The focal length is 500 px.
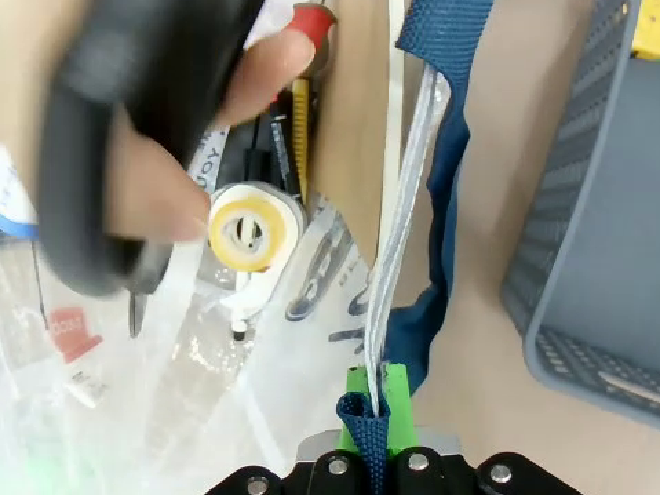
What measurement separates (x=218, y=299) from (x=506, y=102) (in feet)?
0.838

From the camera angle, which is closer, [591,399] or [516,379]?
[591,399]

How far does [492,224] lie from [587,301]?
0.100 m

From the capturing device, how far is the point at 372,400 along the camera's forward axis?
0.119m

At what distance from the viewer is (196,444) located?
0.375 m

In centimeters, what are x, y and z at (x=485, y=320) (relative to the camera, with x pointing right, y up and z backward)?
(11.7, -5.4, -35.8)

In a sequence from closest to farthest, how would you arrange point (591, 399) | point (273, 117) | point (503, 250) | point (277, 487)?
point (277, 487) < point (591, 399) < point (273, 117) < point (503, 250)

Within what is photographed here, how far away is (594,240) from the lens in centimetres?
34.4

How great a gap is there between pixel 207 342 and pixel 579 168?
280 millimetres

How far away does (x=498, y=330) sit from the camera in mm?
358

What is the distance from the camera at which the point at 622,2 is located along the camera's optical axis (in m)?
0.230

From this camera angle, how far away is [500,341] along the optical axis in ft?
1.178

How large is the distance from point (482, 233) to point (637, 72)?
18.8cm

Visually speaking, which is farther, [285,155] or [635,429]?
[635,429]

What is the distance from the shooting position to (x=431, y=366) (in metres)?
0.365

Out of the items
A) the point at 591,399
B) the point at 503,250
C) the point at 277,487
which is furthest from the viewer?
the point at 503,250

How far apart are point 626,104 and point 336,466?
0.362 meters

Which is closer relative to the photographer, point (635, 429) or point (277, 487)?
point (277, 487)

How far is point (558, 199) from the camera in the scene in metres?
0.271

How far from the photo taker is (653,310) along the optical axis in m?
0.344

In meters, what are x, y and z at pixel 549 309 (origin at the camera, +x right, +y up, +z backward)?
(0.168, -0.046, -0.352)

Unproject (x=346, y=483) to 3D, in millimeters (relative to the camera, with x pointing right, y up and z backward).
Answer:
(3, -48, -94)

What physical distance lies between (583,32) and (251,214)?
287 millimetres
